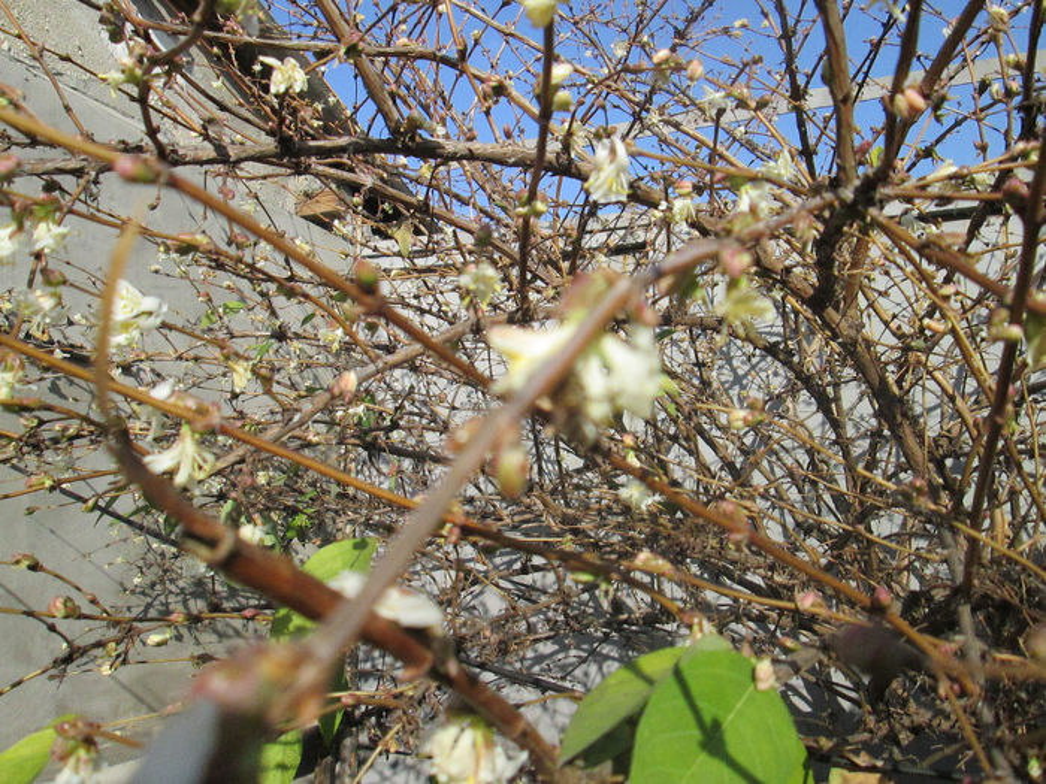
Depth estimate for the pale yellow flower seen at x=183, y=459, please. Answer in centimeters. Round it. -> 19
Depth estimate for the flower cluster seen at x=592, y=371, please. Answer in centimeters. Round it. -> 13
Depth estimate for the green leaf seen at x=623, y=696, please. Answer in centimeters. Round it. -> 19
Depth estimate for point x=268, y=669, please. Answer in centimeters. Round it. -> 9
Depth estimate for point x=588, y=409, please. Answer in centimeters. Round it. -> 12
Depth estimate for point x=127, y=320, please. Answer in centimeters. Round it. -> 24
